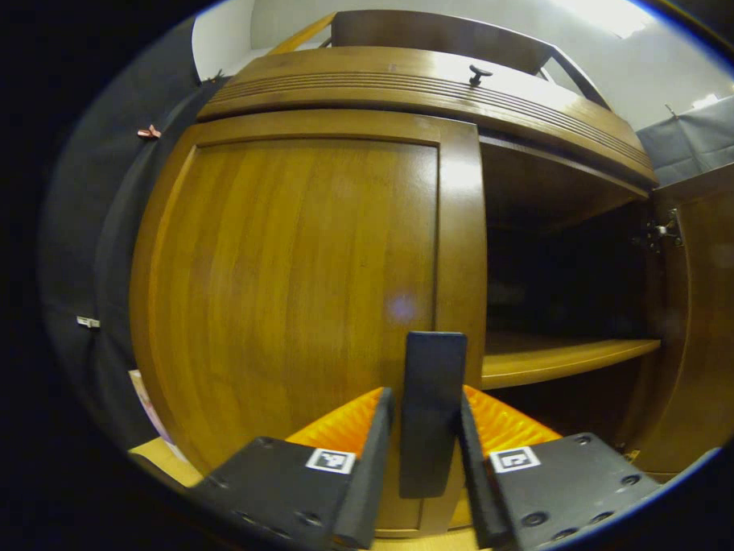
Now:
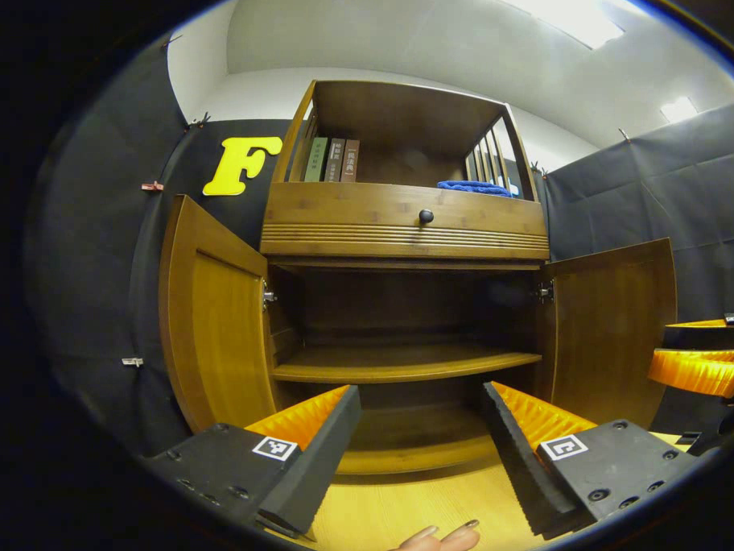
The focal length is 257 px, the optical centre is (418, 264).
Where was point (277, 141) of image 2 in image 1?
hidden
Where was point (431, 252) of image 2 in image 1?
[491, 114]
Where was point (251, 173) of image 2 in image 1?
hidden
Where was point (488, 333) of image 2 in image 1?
[552, 320]
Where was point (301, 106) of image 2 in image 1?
[314, 26]
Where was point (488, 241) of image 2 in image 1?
[582, 130]
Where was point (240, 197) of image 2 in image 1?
hidden
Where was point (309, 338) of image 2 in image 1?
hidden
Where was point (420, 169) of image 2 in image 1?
hidden
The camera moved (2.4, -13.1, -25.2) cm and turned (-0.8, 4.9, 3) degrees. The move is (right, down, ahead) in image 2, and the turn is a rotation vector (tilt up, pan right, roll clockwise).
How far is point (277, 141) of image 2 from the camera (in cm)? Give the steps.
Match in image 1: hidden, so can't triangulate
Depth by eye ≈ 84.6 cm
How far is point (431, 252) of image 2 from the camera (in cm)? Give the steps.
Match in image 1: (491, 114)
Lens distortion: too large to triangulate
Depth by eye ≈ 43.9 cm
